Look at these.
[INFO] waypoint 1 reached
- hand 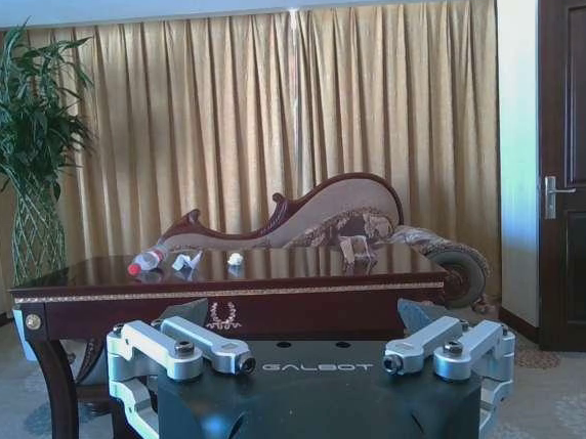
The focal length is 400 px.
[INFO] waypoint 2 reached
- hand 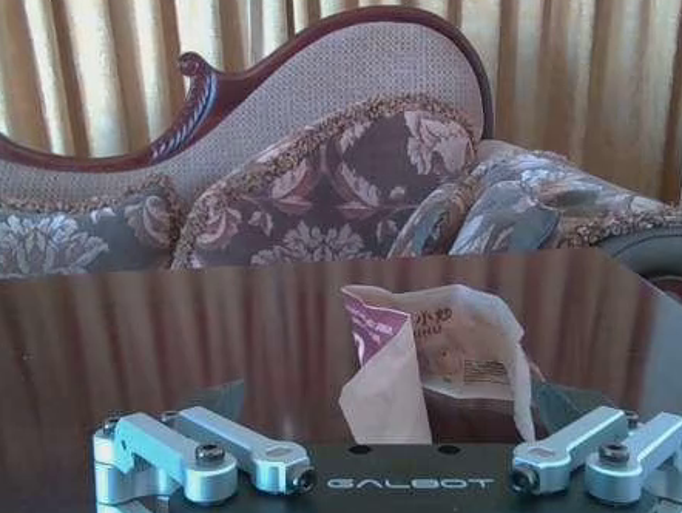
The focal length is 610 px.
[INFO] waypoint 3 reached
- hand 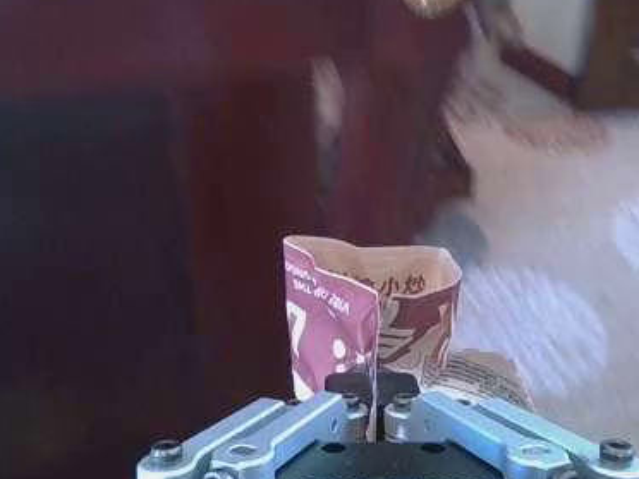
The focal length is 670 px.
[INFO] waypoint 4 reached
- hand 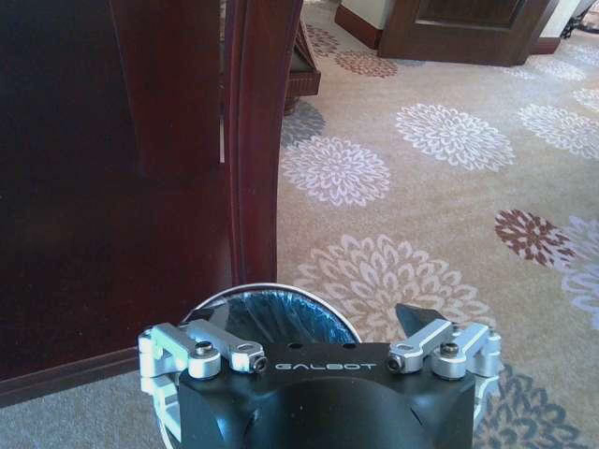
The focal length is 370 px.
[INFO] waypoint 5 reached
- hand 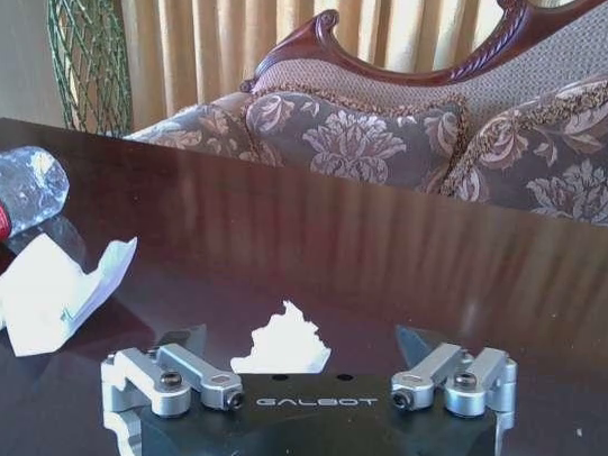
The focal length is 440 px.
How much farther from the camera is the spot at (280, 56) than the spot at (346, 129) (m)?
0.25 m.
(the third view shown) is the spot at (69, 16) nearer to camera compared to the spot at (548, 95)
Yes.
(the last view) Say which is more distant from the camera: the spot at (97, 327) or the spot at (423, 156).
The spot at (423, 156).
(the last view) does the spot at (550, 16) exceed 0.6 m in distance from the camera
Yes.
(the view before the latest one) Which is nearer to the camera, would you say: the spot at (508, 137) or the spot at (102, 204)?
The spot at (102, 204).
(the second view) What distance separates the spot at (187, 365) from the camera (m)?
0.36 m.
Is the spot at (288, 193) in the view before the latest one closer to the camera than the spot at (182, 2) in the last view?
Yes.
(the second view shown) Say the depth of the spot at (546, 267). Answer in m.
0.51 m.
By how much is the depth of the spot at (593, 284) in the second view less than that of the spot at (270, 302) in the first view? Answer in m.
0.60 m.
